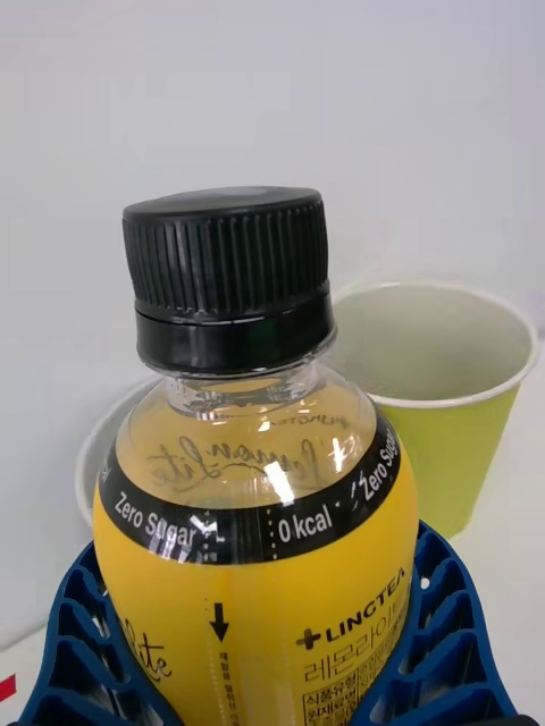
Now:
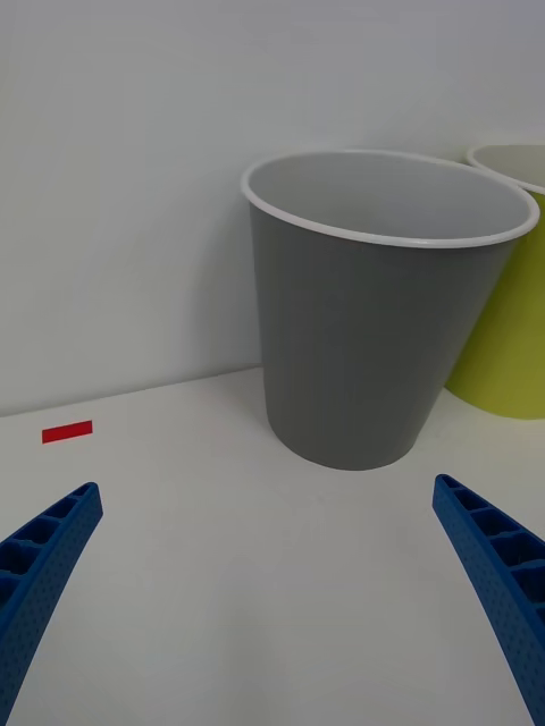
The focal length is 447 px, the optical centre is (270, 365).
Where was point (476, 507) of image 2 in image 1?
on the gripper
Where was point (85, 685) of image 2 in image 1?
out of view
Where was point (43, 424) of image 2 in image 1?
out of view
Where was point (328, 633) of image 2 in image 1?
out of view
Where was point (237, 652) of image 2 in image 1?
out of view
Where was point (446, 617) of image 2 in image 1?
out of view
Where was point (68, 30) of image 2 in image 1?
out of view
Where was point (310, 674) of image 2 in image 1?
out of view
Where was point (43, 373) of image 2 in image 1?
out of view
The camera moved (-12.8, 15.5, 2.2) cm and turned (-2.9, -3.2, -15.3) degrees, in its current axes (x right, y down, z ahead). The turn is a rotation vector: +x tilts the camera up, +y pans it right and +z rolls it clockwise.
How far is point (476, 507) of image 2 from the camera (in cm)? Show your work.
Match in image 1: it moves with the camera, so can't triangulate
Depth by eye ≈ 12.4 cm
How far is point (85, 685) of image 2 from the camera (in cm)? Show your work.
Match in image 1: out of view, so can't triangulate
Depth by eye ≈ 26.3 cm
